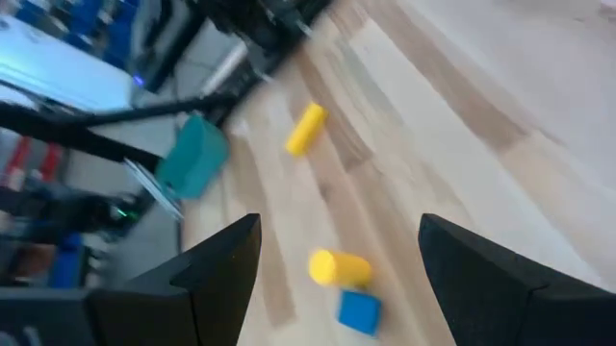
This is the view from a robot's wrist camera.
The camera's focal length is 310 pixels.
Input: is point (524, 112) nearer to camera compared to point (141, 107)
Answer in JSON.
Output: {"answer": true}
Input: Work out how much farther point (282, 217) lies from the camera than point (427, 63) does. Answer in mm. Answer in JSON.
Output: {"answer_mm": 83}
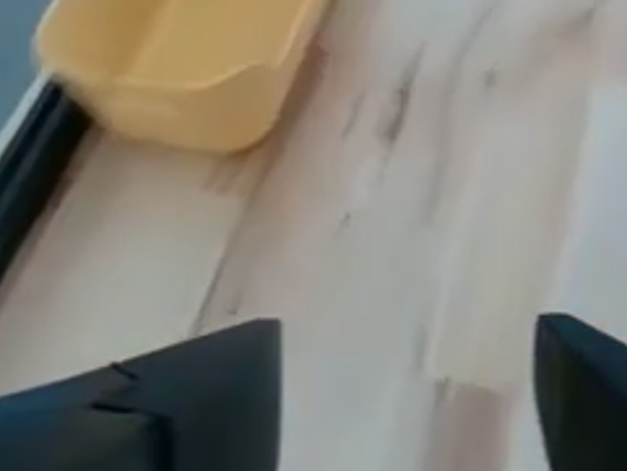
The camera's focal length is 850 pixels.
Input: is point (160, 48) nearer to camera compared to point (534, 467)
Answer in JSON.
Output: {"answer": false}
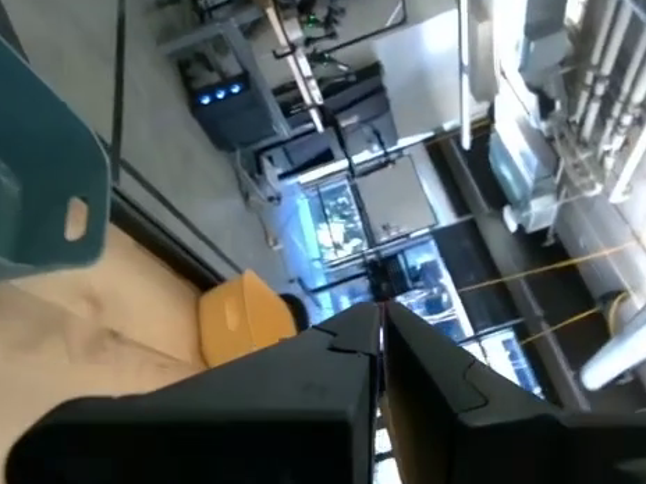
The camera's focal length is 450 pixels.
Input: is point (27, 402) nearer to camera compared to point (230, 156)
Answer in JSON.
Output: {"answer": true}
